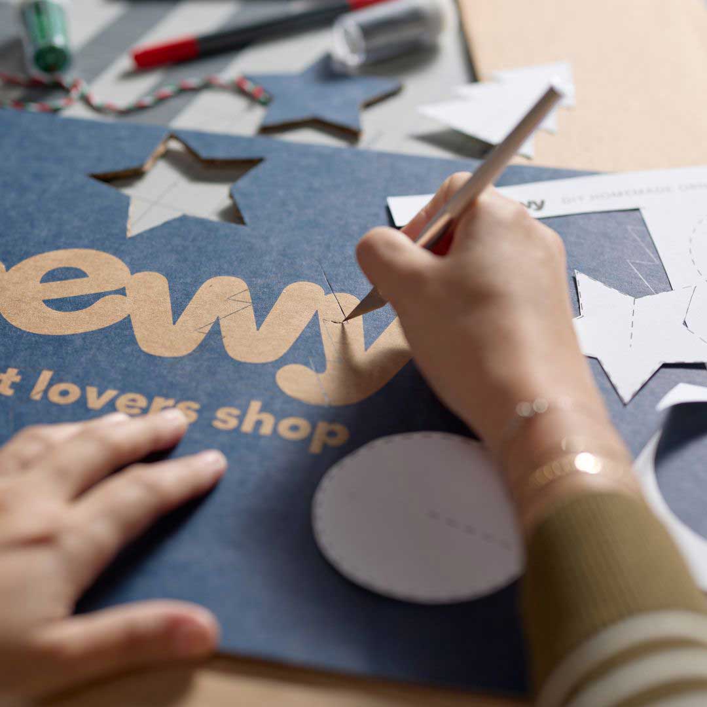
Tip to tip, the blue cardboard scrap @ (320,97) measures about 8.2 cm.
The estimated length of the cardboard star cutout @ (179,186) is 8.3 cm.
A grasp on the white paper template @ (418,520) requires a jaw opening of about 7.6 cm.
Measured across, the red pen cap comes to 1.2 cm.
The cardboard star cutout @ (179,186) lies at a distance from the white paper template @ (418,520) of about 23.2 cm.
